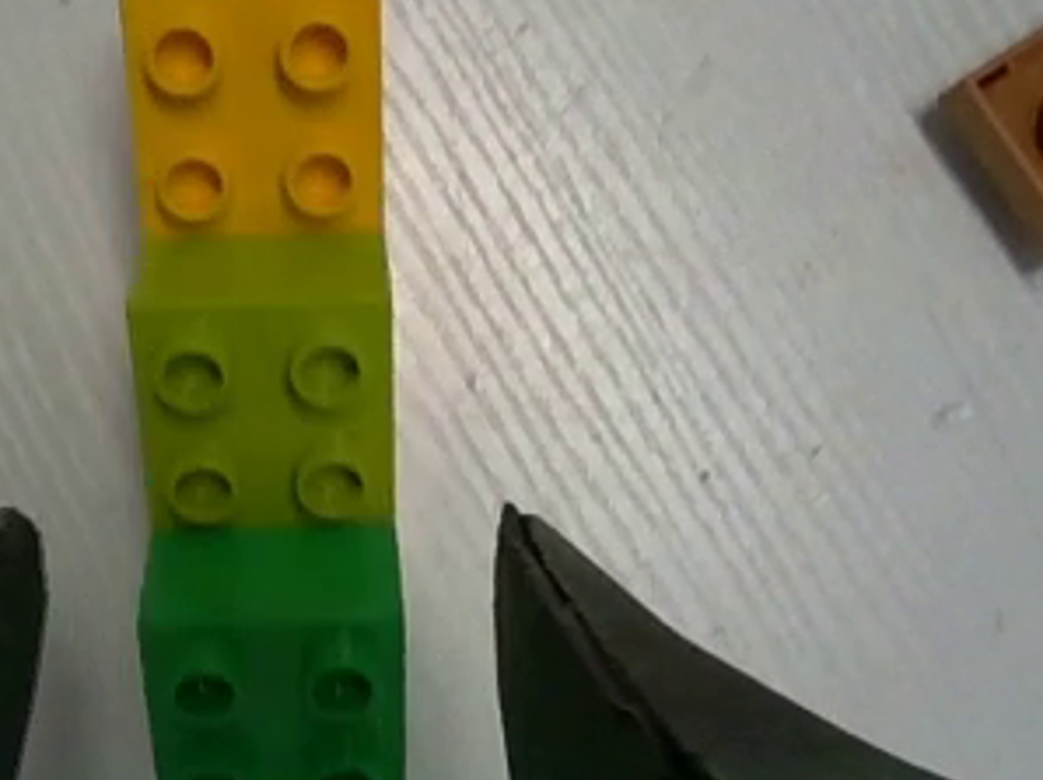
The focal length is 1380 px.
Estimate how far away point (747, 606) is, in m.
0.21
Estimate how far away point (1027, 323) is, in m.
0.21
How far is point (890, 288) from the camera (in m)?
0.21
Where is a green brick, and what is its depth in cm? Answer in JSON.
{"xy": [271, 634], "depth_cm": 15.7}
